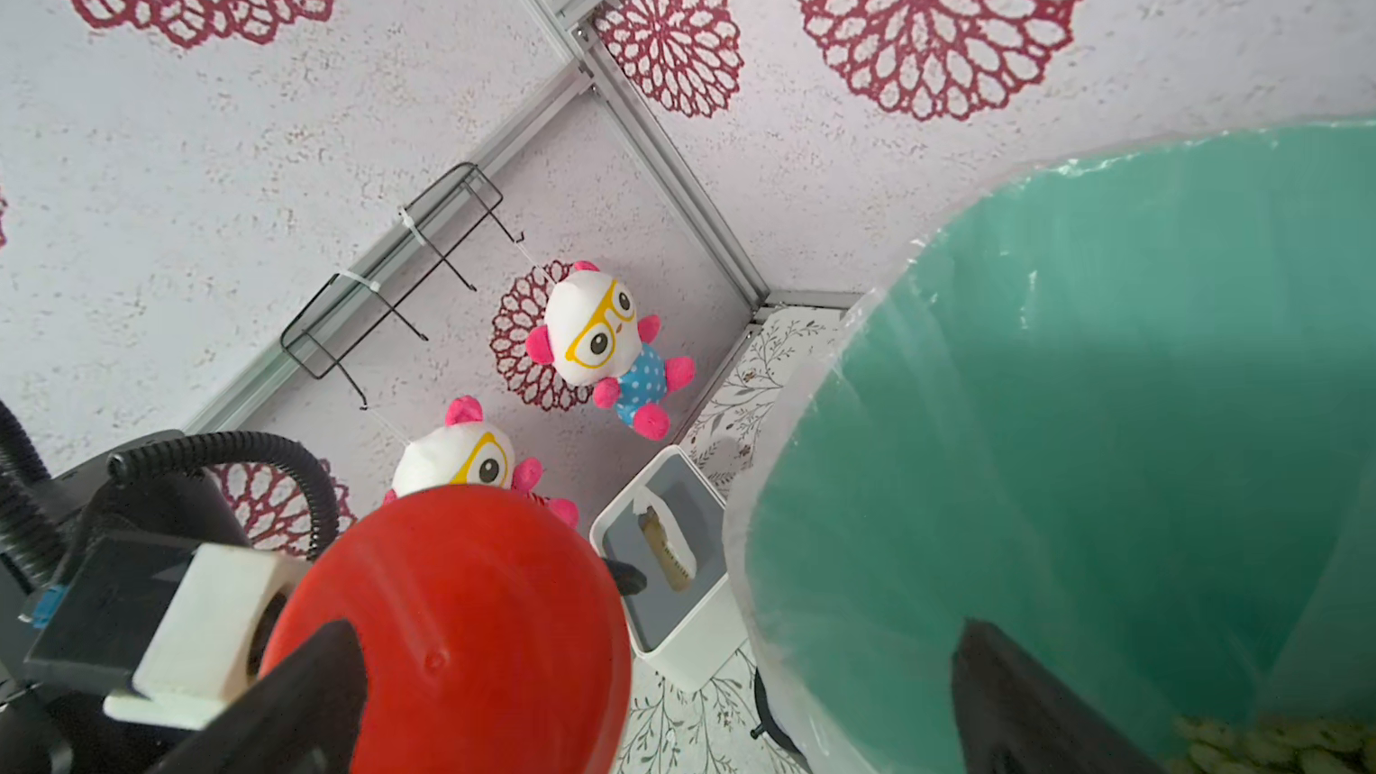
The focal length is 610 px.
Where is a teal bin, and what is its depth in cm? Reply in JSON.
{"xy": [1207, 396], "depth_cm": 24.0}
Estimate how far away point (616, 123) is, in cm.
75.2
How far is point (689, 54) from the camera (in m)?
0.632
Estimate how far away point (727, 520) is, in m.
0.218
